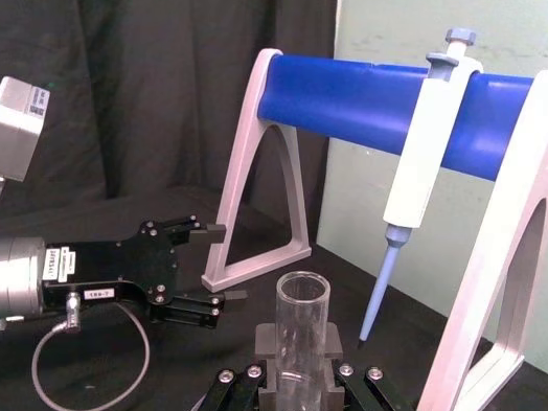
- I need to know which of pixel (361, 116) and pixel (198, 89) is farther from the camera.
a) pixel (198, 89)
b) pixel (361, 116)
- a
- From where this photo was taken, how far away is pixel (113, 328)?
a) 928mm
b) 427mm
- b
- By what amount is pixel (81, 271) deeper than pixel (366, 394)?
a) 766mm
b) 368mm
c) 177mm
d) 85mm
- c
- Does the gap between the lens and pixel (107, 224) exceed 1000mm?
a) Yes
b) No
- b
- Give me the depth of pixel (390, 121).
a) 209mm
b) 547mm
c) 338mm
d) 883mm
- c
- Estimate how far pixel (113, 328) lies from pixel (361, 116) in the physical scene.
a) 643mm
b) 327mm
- b
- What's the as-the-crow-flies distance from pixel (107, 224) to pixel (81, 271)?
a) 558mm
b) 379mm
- b
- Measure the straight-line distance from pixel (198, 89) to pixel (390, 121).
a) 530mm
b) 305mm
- a
